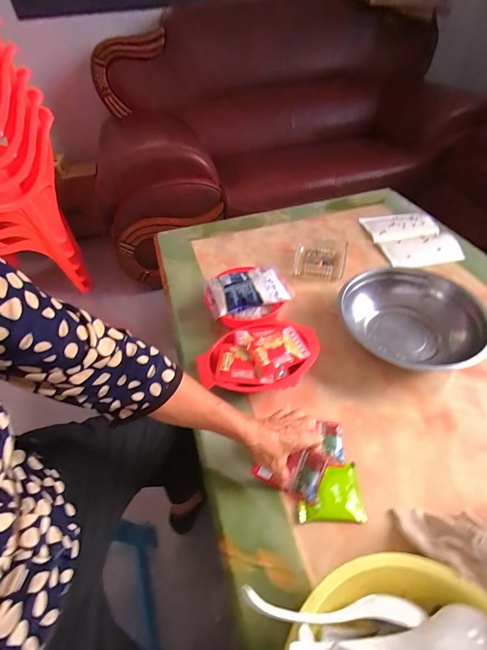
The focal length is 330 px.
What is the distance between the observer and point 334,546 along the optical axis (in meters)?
0.425

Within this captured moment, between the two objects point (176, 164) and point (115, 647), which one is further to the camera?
point (176, 164)

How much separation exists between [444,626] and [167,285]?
29.24 inches

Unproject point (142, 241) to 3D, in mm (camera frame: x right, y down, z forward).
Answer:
(-409, -339, 1331)

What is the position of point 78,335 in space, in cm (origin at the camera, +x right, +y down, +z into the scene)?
(-15.1, 0.9, 30.1)

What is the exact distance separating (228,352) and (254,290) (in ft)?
0.502

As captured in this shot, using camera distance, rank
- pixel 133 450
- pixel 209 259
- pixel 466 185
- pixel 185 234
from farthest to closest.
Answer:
pixel 466 185 > pixel 185 234 > pixel 209 259 > pixel 133 450

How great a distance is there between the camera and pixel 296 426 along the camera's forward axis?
0.462m

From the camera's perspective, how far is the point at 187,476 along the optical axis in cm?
64.3

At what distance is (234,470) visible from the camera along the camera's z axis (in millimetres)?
499

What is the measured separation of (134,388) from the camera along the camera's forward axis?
345 mm

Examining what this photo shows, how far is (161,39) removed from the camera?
5.358ft

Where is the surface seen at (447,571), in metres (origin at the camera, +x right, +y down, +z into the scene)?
(0.215, 0.260, 0.347)

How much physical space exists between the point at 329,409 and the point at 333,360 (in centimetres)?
10.6

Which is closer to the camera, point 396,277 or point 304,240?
point 396,277

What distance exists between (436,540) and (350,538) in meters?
0.100

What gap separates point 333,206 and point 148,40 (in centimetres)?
153.9

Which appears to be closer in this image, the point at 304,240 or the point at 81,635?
the point at 81,635

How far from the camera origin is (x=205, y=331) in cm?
70.3

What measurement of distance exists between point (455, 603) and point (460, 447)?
22.7 cm

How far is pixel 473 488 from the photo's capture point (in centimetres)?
46.2

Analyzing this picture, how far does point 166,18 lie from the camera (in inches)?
63.83

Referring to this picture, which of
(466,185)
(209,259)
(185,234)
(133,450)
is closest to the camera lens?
(133,450)
